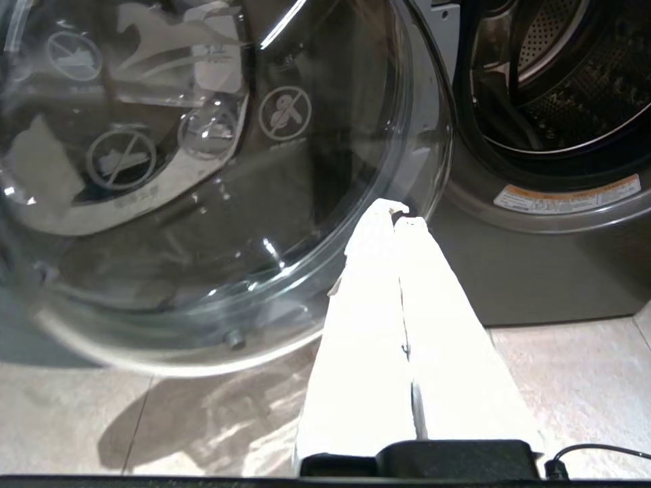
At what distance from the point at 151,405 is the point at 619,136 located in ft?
3.11

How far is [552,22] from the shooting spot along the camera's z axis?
99.9 centimetres

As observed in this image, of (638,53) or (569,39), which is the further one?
(569,39)

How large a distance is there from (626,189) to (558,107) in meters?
0.33

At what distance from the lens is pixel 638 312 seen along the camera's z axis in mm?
933

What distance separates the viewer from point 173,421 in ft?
2.60

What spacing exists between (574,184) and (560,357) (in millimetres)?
379

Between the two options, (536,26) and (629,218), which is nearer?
(629,218)

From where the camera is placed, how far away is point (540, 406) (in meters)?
0.80

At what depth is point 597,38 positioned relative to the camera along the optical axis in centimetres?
92.8

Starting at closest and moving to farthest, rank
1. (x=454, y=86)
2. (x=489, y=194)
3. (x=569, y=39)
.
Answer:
(x=454, y=86), (x=489, y=194), (x=569, y=39)

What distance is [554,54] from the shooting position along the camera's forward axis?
103.1cm

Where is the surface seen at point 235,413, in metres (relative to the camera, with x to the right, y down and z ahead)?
(-0.161, 0.304, 0.800)

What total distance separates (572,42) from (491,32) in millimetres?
192

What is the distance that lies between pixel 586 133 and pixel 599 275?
26.9cm

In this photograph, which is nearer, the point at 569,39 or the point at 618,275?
the point at 618,275

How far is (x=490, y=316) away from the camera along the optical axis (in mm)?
872

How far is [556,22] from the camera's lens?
39.26 inches

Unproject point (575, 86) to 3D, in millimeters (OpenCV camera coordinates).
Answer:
(556, -352, 955)

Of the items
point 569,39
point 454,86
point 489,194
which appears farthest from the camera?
point 569,39

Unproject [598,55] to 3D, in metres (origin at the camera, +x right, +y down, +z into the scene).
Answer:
(0.582, -0.402, 0.910)

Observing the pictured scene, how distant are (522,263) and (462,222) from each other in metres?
0.16

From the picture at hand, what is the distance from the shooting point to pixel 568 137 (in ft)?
2.79
